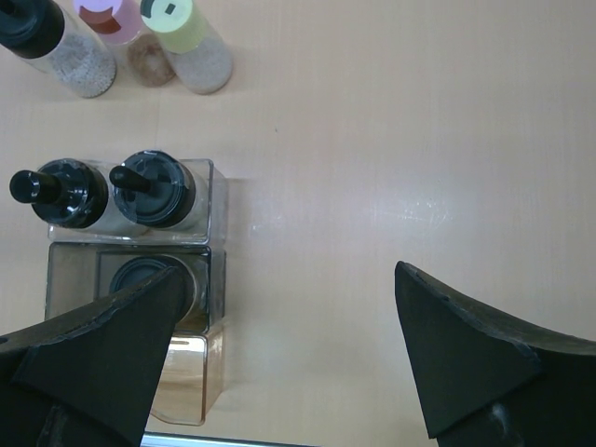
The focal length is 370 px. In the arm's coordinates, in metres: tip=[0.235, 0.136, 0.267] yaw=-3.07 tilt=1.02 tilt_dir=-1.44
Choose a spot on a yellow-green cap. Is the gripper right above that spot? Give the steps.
Yellow-green cap: pixel (177, 20)
Where the gripper would land: (317, 277)
Gap right in the picture ≈ -0.109 m
Gap up in the picture ≈ 0.214 m
Picture right, in the arm's axes = (cos(yaw), sin(yaw)) = (cos(-3.07), sin(-3.07)) = (-0.997, -0.072)
Picture up, in the arm's axes = (-sin(yaw), cos(yaw)) = (0.072, -0.997)
Move = gap right · picture right + gap up · picture up = -0.109 · (-0.997, -0.072) + 0.214 · (0.072, -0.997) = (0.124, -0.206) m
New position = tip + move = (0.235, 0.136) + (0.124, -0.206) = (0.359, -0.070) m
Length of the move = √(0.124² + (-0.206)²) = 0.240 m
Lined up (within 0.02 m)? 0.240 ≥ 0.02, so no
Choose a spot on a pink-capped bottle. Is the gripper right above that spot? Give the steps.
Pink-capped bottle: pixel (115, 19)
Where the gripper would land: (317, 277)
Gap right in the picture ≈ -0.167 m
Gap up in the picture ≈ 0.224 m
Picture right, in the arm's axes = (cos(yaw), sin(yaw)) = (cos(-3.07), sin(-3.07)) = (-0.997, -0.072)
Picture up, in the arm's axes = (-sin(yaw), cos(yaw)) = (0.072, -0.997)
Move = gap right · picture right + gap up · picture up = -0.167 · (-0.997, -0.072) + 0.224 · (0.072, -0.997) = (0.183, -0.211) m
New position = tip + move = (0.235, 0.136) + (0.183, -0.211) = (0.418, -0.075) m
Length of the move = √(0.183² + (-0.211)²) = 0.279 m
Lined up (within 0.02 m)? 0.279 ≥ 0.02, so no
